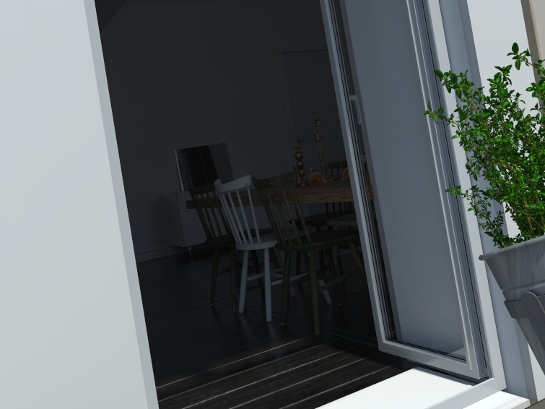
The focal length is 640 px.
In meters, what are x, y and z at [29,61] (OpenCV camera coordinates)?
(-0.52, -0.31, 1.36)

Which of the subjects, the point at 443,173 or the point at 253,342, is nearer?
the point at 443,173

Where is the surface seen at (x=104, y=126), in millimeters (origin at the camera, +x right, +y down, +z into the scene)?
(-409, -191, 1554)

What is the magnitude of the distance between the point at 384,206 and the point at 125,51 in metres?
9.08

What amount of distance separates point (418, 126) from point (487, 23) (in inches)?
572

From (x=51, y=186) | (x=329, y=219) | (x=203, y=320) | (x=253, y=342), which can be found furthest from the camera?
(x=329, y=219)

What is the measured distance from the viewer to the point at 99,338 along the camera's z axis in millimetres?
1429

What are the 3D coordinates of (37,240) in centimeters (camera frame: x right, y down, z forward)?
(-49, 7, 137)

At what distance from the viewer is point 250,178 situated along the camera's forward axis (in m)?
3.62

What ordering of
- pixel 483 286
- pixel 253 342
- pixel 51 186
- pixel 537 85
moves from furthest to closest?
pixel 253 342 → pixel 483 286 → pixel 51 186 → pixel 537 85

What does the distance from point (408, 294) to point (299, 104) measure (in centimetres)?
773

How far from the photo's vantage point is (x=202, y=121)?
7.96m

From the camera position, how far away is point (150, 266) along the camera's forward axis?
23.2 ft

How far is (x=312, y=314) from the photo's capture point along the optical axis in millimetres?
3661

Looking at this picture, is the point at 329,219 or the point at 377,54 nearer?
the point at 329,219

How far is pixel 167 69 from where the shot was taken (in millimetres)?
7751

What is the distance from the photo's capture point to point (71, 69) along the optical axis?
1.40 meters

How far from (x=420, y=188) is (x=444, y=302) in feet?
9.17

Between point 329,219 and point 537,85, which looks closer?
point 537,85

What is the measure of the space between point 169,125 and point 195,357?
4.89m

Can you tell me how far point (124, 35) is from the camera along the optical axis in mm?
7513

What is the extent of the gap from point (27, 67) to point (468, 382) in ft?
5.77

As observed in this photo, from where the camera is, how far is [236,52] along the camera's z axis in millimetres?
8194
